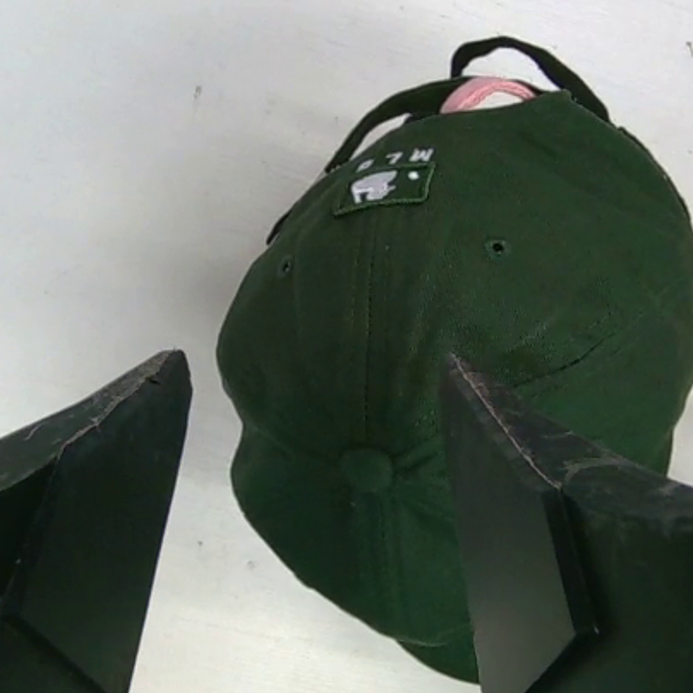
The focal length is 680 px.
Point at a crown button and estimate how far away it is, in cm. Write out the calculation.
Location: (366, 467)
Edges: (340, 471), (391, 471)
Size in the image = 391 - 340 = 51 px
Physical size: about 1.3 cm
Depth = focal length * physical size / size in the image = 680 * 1.3 / 51 = 17.3 cm
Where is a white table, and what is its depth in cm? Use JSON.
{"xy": [57, 83], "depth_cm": 40.5}
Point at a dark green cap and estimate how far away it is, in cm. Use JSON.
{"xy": [520, 306], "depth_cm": 17.3}
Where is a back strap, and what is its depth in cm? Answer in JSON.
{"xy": [551, 62], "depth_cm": 42.6}
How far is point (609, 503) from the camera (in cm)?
6.6
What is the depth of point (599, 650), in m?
0.064
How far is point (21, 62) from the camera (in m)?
0.403
